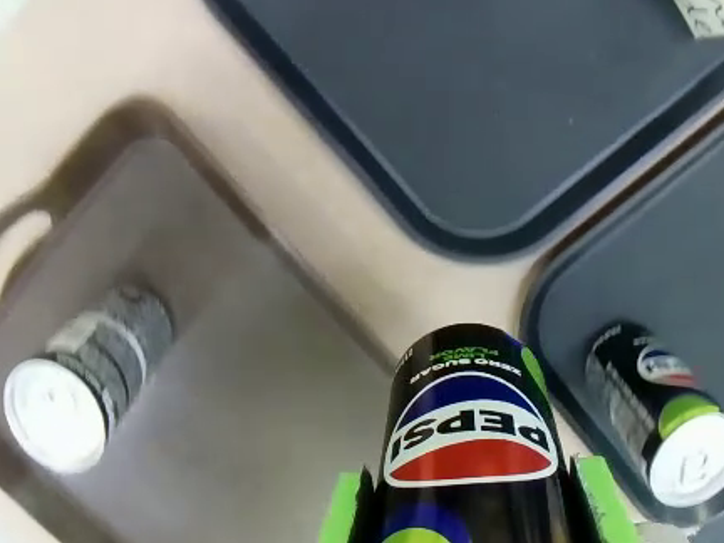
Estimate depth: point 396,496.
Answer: 12 cm or so.
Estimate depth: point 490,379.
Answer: 14 cm or so.
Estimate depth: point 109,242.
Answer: 33 cm or so.
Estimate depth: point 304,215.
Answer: 33 cm or so.
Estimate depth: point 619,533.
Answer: 9 cm or so.
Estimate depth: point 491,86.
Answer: 31 cm or so.
